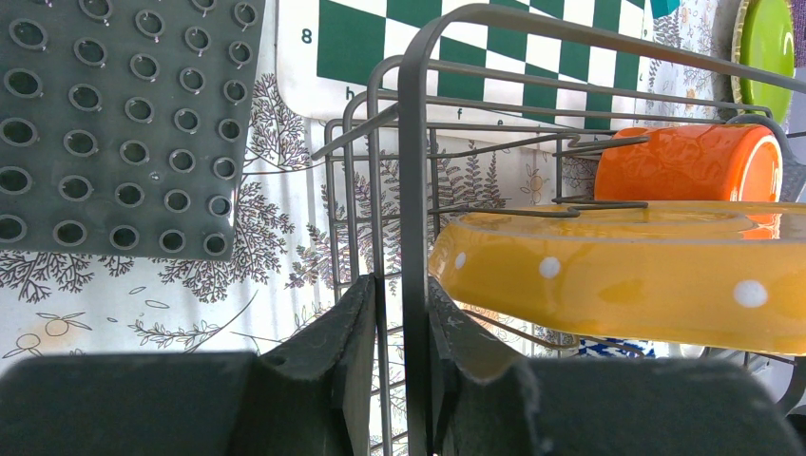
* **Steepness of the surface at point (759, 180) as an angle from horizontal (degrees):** 3
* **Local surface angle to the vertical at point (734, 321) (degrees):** 33
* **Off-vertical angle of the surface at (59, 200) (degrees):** 87
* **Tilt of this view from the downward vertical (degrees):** 34
